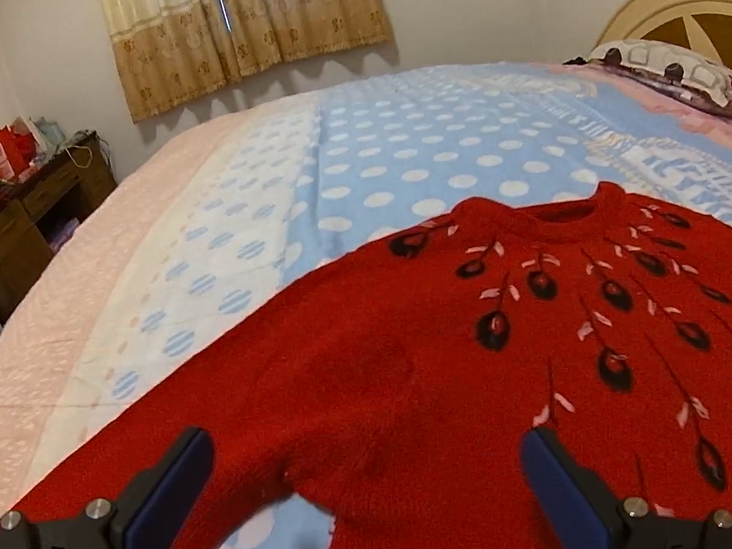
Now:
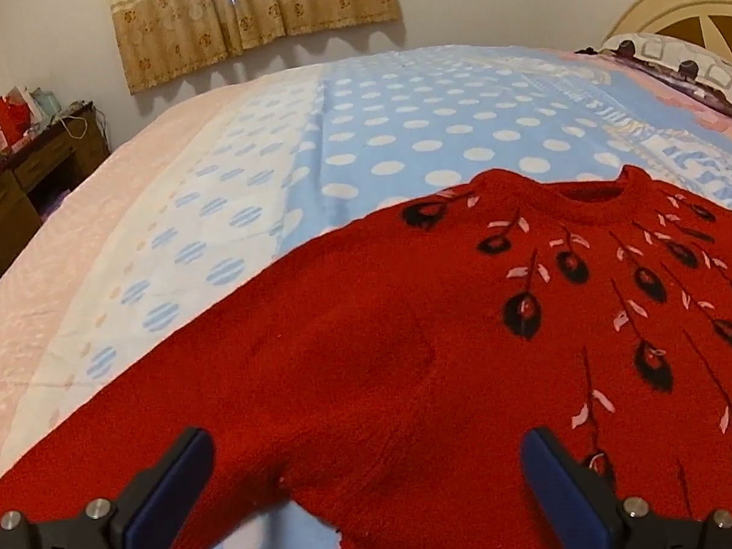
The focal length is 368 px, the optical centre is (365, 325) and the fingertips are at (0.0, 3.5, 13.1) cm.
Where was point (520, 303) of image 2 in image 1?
[491, 321]
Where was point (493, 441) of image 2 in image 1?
[463, 438]
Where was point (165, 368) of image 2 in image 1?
[184, 388]
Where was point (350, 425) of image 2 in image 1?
[341, 427]
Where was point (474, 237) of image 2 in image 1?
[453, 263]
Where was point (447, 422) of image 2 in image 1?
[423, 423]
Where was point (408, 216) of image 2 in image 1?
[394, 247]
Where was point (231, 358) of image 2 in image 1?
[242, 377]
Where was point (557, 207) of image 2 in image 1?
[530, 230]
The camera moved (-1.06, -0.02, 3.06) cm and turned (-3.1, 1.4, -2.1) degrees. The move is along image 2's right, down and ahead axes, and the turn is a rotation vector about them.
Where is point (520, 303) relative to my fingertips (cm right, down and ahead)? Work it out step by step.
Match in image 1: (491, 321)
Lens distortion: too large to triangulate
Depth ≈ 17.8 cm
Right of the camera ≈ 8.0 cm
Down from the camera ≈ -1.1 cm
From the fingertips = (right, down, depth) - fingertips = (8.0, -1.1, 17.8) - (0.0, 3.5, 13.1) = (8.0, -4.6, 4.7) cm
Between the fingers? no
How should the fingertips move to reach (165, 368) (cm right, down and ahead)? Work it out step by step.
Match in image 1: (184, 388)
Lens distortion: too large to triangulate
Depth ≈ 18.6 cm
Right of the camera ≈ -11.4 cm
Down from the camera ≈ 2.4 cm
From the fingertips = (right, down, depth) - fingertips = (-11.4, 2.4, 18.6) - (0.0, 3.5, 13.1) = (-11.4, -1.1, 5.5) cm
Between the fingers? no
